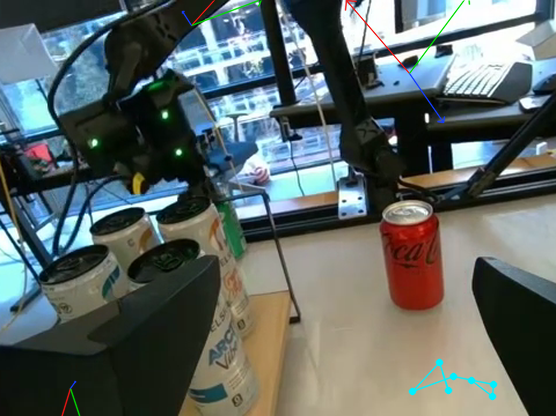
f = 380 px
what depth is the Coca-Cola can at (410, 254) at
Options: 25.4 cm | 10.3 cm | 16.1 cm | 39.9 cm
39.9 cm
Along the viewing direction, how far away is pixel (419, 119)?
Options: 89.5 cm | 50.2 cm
89.5 cm
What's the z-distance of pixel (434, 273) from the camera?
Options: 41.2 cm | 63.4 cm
41.2 cm
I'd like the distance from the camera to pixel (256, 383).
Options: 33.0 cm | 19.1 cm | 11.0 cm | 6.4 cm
33.0 cm
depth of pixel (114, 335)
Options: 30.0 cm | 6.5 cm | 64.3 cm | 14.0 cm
6.5 cm
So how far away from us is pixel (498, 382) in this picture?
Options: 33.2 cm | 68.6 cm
33.2 cm
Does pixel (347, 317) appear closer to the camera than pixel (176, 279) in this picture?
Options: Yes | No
No
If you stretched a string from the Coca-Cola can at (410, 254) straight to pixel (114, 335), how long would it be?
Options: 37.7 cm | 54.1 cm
37.7 cm
